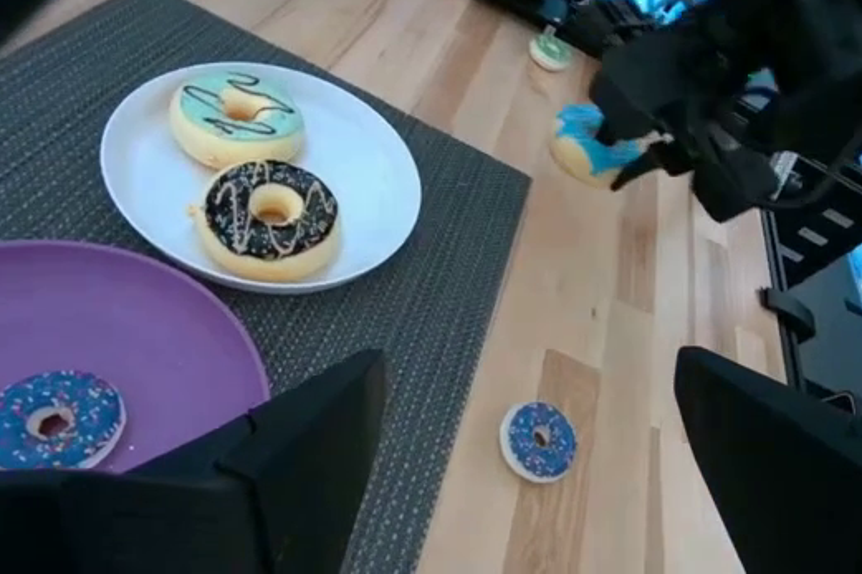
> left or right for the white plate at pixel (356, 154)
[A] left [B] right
[A] left
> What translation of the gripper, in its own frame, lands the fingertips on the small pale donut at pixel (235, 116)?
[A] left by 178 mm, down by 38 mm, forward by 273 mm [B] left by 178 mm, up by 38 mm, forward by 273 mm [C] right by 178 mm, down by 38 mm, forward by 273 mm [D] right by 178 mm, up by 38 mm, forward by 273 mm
[B] left by 178 mm, up by 38 mm, forward by 273 mm
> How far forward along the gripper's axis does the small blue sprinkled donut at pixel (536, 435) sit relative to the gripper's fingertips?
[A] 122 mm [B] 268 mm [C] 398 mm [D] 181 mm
[D] 181 mm
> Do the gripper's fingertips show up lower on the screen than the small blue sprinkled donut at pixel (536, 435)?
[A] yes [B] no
[B] no
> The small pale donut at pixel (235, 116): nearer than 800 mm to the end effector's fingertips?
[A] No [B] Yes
[B] Yes
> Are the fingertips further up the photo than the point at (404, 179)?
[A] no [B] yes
[A] no
